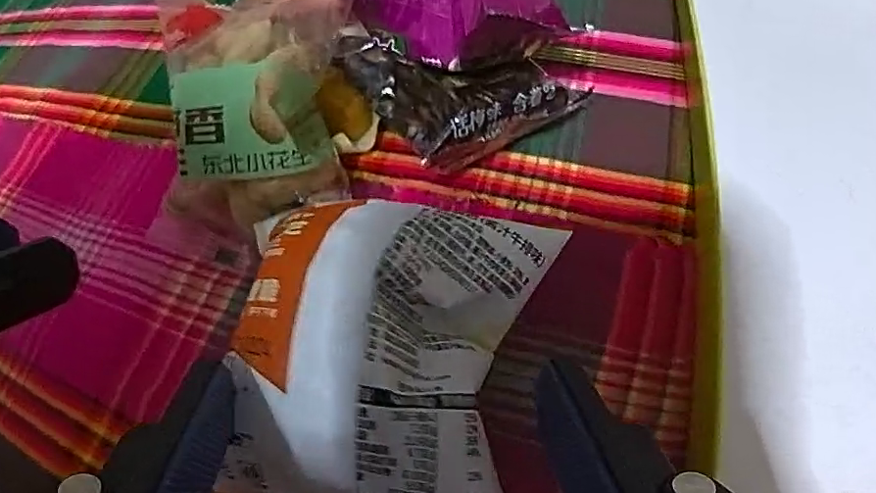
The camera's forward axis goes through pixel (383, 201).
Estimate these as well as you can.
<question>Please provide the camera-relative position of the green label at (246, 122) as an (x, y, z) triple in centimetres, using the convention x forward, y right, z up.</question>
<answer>(16.3, -3.8, 2.5)</answer>
